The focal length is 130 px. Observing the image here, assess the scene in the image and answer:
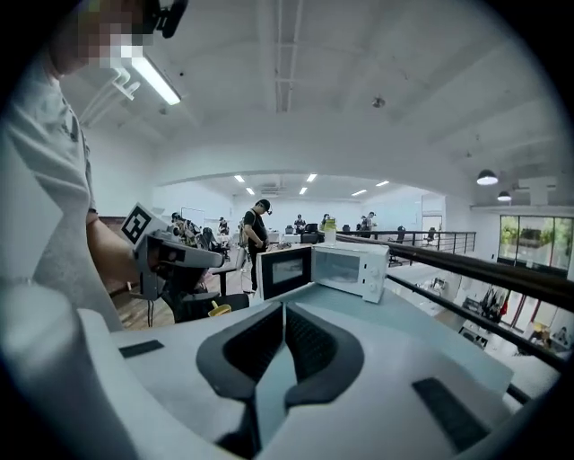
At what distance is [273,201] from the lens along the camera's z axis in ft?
19.501

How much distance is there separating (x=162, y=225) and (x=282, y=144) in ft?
8.458

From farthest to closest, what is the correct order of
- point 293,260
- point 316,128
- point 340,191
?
point 340,191 > point 316,128 > point 293,260

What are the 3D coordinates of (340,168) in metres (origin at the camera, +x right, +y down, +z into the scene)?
(1.016, -1.247, 2.358)

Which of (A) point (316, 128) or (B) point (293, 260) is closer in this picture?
(B) point (293, 260)

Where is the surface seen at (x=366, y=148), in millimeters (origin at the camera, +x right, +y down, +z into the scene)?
(1604, -1722, 2260)

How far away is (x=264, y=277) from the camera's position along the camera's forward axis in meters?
0.619

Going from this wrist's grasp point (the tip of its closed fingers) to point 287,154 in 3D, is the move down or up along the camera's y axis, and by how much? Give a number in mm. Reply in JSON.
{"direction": "up", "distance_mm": 1491}

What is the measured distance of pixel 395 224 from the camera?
172.89 inches

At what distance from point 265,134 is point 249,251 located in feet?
6.969

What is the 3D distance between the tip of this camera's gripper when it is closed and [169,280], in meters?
0.227

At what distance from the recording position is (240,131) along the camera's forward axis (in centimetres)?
213.6

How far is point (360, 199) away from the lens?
5.968m

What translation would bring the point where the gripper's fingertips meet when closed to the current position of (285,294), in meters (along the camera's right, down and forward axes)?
(-0.003, 0.285, 0.607)

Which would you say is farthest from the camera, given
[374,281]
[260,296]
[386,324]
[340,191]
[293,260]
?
[340,191]

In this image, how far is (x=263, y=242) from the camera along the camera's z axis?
79.91 inches

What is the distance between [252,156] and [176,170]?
1658 mm

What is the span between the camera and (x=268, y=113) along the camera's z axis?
2091 millimetres

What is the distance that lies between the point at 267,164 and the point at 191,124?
2.008m

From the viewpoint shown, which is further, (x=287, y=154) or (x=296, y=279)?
(x=287, y=154)

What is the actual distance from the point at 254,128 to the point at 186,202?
2.780 m

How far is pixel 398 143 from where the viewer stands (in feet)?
7.188

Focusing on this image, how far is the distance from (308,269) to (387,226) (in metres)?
5.541

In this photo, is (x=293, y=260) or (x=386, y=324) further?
(x=293, y=260)

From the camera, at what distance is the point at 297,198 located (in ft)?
19.565

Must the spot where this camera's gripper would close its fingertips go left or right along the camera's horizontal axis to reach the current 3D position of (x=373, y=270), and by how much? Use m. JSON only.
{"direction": "right", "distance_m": 0.402}

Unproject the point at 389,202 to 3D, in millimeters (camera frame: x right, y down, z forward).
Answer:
(4233, -1274, 4756)
